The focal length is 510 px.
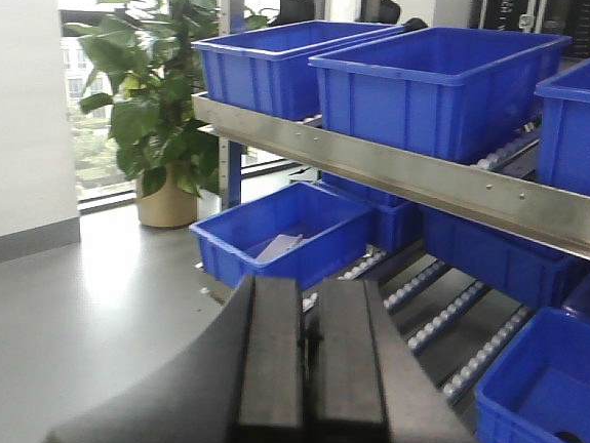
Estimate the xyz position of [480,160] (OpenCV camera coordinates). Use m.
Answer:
(0.359, -0.119, 0.979)

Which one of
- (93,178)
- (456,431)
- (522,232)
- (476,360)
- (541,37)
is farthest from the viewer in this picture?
(93,178)

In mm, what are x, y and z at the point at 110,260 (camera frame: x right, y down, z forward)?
(-700, 149, 1938)

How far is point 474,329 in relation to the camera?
1.640 meters

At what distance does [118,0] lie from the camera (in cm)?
232.2

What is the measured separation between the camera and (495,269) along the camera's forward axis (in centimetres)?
146.0

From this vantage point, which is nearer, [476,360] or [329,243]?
[476,360]

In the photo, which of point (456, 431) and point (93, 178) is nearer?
point (456, 431)

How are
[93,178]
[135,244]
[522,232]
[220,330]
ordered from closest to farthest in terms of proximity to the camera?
1. [220,330]
2. [522,232]
3. [135,244]
4. [93,178]

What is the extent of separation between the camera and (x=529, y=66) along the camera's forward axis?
105.0cm

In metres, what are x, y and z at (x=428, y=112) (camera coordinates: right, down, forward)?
(0.241, -0.198, 0.911)

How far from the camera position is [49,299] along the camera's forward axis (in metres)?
1.679

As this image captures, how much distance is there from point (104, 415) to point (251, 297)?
4.2 cm

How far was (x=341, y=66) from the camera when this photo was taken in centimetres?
99.5

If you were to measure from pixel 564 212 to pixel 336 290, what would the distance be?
0.791 metres

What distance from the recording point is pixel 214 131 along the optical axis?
1.406 m

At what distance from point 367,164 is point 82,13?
1.912 meters

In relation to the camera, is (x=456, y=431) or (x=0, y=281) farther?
(x=0, y=281)

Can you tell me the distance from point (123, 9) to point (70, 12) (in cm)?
23.6

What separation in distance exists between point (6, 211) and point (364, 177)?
1.760 m

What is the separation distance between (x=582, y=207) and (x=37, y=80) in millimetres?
2045

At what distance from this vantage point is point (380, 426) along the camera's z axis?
0.242 feet

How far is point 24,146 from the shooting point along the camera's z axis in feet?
6.975
